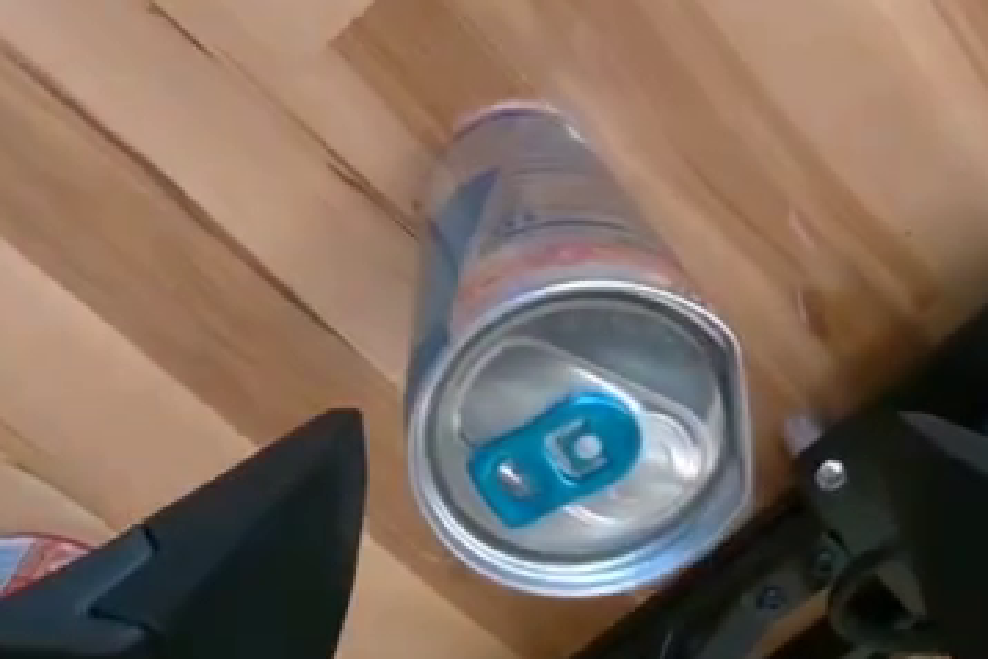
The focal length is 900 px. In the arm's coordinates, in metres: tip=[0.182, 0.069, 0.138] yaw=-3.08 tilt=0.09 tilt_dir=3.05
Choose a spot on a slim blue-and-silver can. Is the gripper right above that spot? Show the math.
Slim blue-and-silver can: pixel (575, 379)
Where the gripper would land: (623, 367)
Offset right in the picture: about -0.006 m
Offset up in the picture: about -0.002 m
Picture right, in the arm's axes = (cos(yaw), sin(yaw)) = (cos(-3.08), sin(-3.08)) = (-0.998, -0.062)
Picture up, in the arm's axes = (-sin(yaw), cos(yaw)) = (0.062, -0.998)
Move = offset right * picture right + offset up * picture up = -0.006 * (-0.998, -0.062) + (-0.002) * (0.062, -0.998) = (0.006, 0.002) m
Target = tip + move = (0.182, 0.069) + (0.006, 0.002) = (0.188, 0.071) m
Distance to move = sqrt(0.006^2 + 0.002^2) = 0.006 m
Lined up (within 0.02 m)? 0.006 < 0.02, so yes
